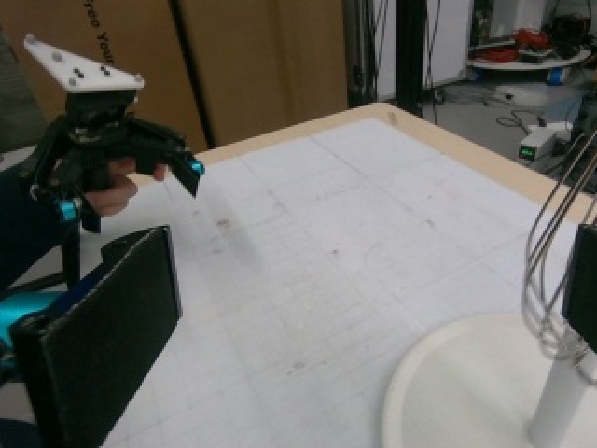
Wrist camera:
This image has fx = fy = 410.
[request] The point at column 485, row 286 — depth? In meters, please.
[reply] 0.373
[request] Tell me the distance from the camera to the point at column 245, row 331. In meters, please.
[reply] 0.373
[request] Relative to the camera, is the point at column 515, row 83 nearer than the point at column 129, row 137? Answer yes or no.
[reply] No
